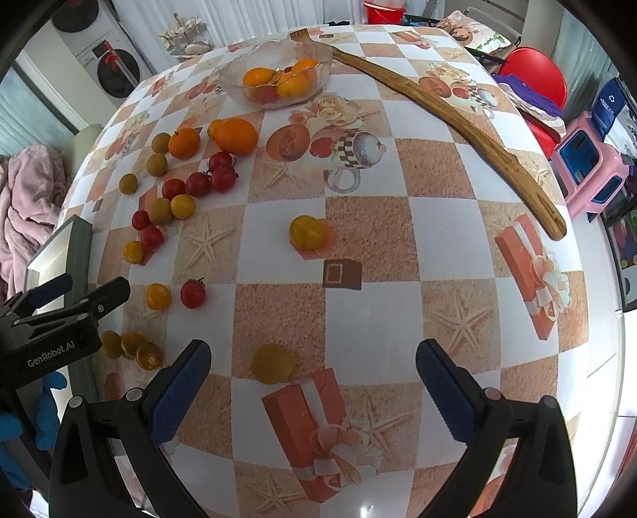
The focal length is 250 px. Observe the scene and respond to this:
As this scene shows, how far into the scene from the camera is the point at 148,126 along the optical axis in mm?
274

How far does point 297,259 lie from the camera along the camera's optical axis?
0.170 m

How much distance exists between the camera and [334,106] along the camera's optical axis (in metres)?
0.213

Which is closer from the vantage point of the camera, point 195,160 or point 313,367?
point 313,367

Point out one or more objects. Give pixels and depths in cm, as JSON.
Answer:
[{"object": "round yellow cherry tomato", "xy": [272, 363], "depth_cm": 13.7}, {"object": "checkered table", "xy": [398, 238], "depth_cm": 16.4}]

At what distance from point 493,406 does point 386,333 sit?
94 mm

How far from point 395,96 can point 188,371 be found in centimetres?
30.1

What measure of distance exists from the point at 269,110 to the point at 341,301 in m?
0.218

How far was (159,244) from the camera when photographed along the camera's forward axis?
7.41 inches

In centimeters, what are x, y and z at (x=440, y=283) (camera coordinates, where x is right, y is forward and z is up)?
(8.7, 15.0, -0.8)

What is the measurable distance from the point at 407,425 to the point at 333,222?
0.491 feet

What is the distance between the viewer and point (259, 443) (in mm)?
136

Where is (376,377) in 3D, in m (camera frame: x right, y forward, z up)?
(0.040, 0.140, -0.066)

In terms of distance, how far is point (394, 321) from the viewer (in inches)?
5.84

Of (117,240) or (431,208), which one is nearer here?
(431,208)

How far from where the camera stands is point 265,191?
191 mm

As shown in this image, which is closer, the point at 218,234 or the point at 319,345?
the point at 319,345

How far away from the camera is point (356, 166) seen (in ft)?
0.608
